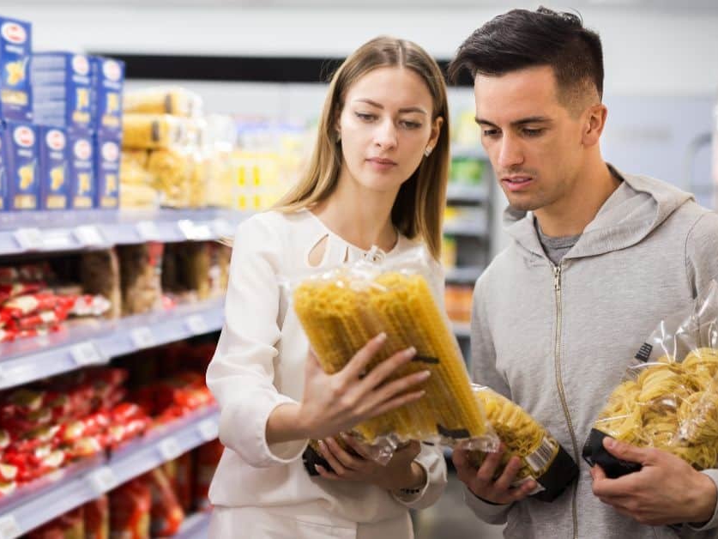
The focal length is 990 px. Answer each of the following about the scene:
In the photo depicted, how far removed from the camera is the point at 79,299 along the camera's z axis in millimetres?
3351

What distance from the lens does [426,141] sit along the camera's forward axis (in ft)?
6.45

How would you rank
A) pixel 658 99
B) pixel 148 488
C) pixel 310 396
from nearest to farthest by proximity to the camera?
pixel 310 396 → pixel 148 488 → pixel 658 99

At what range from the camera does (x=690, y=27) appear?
922 centimetres

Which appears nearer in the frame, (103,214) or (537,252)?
(537,252)

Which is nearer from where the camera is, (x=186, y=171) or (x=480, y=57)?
(x=480, y=57)

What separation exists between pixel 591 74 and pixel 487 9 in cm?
745

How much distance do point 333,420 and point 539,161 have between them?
0.60 m

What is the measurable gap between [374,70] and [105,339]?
5.60 feet

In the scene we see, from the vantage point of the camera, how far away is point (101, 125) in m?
3.46

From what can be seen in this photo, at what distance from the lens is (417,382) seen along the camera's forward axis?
4.42 feet

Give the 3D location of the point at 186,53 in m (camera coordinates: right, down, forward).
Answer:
(-1.65, -2.07, 9.46)

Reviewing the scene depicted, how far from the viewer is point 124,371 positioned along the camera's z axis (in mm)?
3876

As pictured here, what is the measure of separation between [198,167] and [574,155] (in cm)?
257

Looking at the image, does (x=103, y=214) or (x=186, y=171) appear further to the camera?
(x=186, y=171)

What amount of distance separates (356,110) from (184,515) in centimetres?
286

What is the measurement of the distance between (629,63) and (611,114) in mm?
582

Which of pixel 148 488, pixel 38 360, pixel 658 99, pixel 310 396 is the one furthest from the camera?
pixel 658 99

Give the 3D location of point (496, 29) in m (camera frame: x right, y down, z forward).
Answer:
(0.24, -0.42, 1.72)

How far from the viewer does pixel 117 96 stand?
3.54 m

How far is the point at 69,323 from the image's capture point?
335cm

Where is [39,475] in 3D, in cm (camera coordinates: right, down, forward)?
(-101, 65, 311)

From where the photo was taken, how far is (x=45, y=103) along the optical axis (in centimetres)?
334
